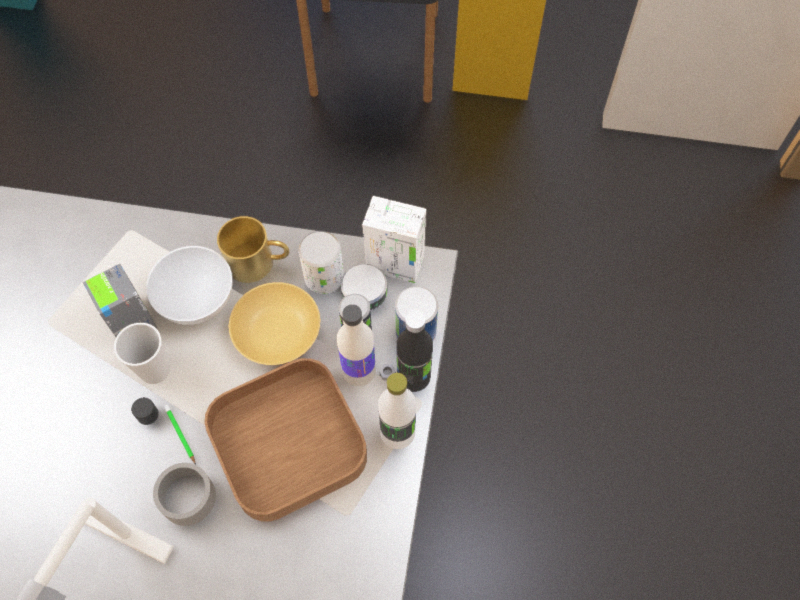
- Compute the depth of the cylinder at [144, 411] in camera coordinates.
- Maybe 1.49 metres.
- The bottle at [415, 352] vs the bowl at [189, 285]: is the first one farther from the camera?
- no
- Quick one: the can at [321, 262] or the spot at [429, 499], which is farther out from the camera?
- The spot at [429, 499] is further.
- How far apart are the can at [321, 262] and the cylinder at [144, 411] in real space, point to point?
- It comes to 0.39 metres.
